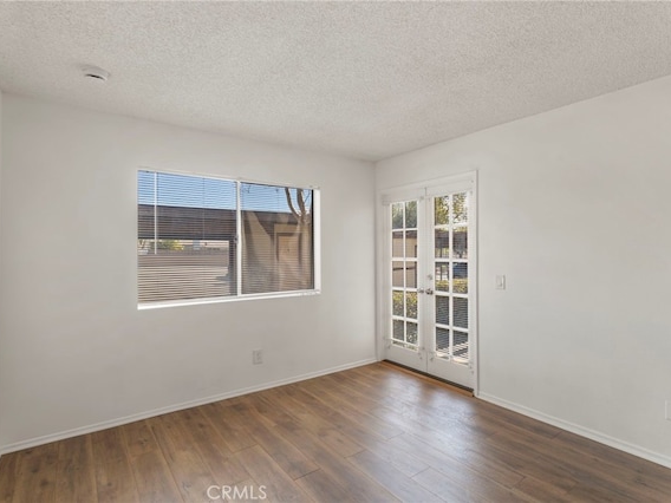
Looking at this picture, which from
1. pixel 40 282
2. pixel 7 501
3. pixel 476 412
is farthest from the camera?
pixel 476 412

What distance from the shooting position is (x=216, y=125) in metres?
3.22

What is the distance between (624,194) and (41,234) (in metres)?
4.16

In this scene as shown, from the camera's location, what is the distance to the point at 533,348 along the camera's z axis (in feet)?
10.3

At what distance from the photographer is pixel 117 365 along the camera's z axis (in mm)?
2925

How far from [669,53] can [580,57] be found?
0.49 meters

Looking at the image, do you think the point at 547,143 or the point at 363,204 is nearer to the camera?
the point at 547,143

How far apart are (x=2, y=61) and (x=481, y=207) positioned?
3668 millimetres

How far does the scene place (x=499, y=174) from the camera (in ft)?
11.0

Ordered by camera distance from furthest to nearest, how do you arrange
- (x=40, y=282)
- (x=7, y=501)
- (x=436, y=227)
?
(x=436, y=227)
(x=40, y=282)
(x=7, y=501)

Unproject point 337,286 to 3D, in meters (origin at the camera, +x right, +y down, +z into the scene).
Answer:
(0.02, 0.41, 4.31)

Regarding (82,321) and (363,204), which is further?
(363,204)

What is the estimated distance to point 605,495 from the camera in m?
2.14

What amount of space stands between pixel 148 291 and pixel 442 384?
2.98 meters

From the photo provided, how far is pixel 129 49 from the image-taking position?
199cm

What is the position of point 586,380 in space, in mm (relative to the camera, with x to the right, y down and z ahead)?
(1877, 969, 2813)

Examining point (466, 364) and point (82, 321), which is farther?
point (466, 364)

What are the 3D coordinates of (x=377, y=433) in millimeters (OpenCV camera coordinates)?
(317, 1392, 2815)

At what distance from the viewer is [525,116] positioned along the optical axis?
3.12m

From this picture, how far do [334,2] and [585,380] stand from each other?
3.04m

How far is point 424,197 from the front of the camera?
4.07 m

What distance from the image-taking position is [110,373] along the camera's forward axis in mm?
2895

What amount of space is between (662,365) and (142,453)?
3.55m
